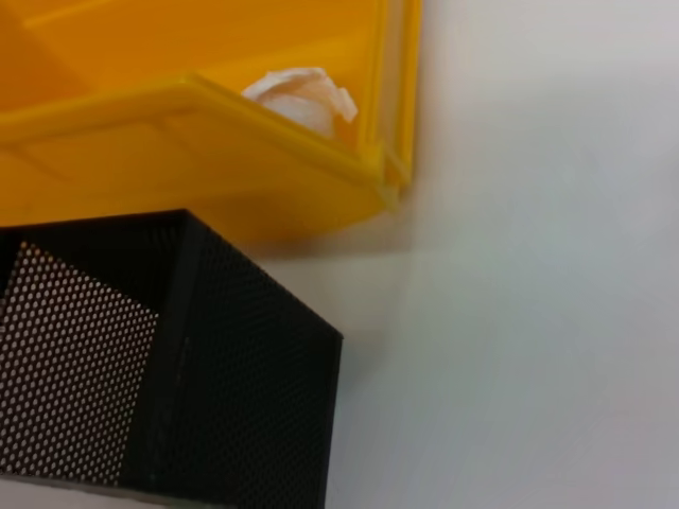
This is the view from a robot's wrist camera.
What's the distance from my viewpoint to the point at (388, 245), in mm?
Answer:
It's roughly 276 mm from the lens.
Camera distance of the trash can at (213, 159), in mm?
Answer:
Approximately 227 mm.
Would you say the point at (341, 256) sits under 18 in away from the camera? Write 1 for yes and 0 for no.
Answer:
1
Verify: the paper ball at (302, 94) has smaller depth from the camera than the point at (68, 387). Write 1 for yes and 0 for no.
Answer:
0
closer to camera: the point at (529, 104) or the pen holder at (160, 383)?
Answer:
The pen holder at (160, 383) is nearer the lens.
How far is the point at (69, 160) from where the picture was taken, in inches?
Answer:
9.3 in from the camera.
